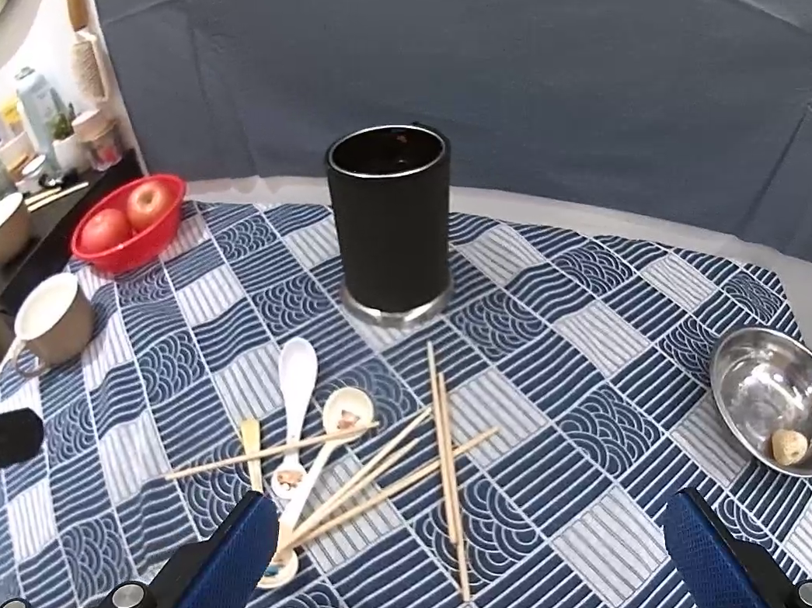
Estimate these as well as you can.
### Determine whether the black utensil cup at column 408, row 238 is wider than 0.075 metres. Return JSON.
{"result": true}

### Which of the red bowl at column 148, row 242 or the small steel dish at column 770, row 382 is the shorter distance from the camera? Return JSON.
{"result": "small steel dish"}

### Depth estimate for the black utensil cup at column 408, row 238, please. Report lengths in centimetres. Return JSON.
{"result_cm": 38.5}

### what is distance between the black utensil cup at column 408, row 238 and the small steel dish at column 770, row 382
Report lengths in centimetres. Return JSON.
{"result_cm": 37.5}

